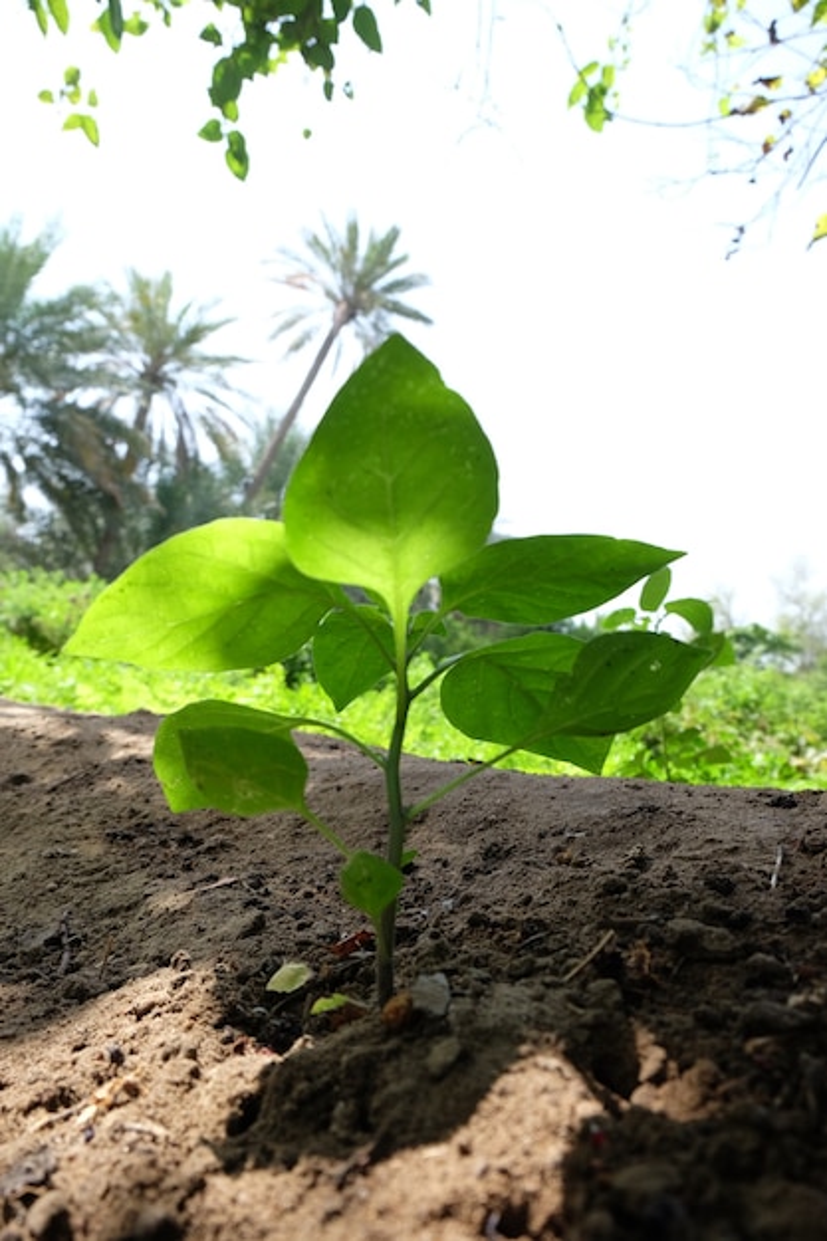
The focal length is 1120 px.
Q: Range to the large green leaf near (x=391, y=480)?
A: 31.0cm
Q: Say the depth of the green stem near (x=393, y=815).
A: 33.8cm
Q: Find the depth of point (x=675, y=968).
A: 33.0cm
